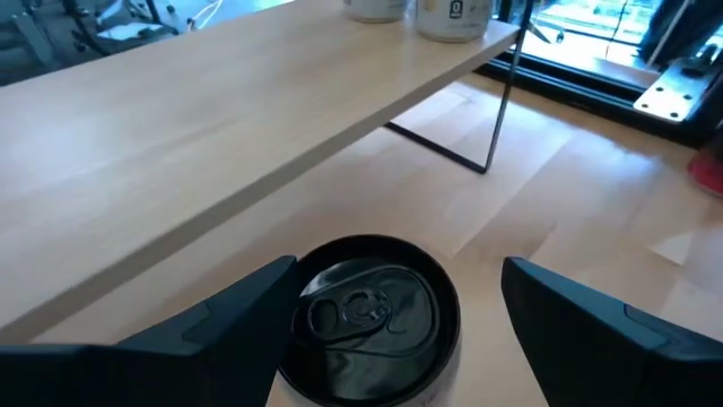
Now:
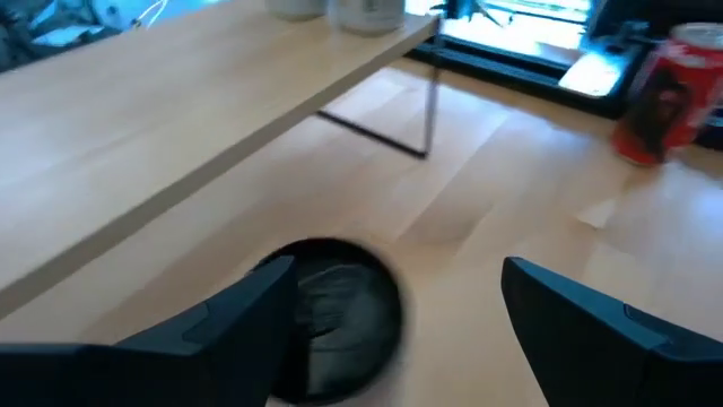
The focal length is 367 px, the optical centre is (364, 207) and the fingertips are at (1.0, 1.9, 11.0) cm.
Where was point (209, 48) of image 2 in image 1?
[277, 49]
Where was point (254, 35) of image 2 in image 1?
[326, 37]
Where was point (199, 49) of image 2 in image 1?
[266, 50]
